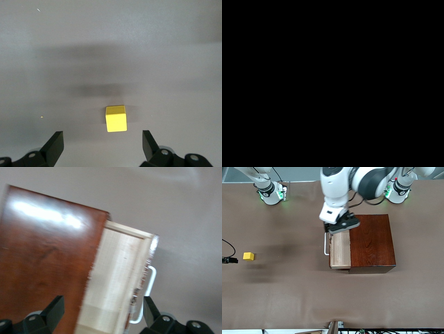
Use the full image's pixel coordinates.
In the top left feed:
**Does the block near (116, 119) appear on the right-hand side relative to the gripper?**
yes

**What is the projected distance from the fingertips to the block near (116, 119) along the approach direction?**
About 16.2 centimetres.

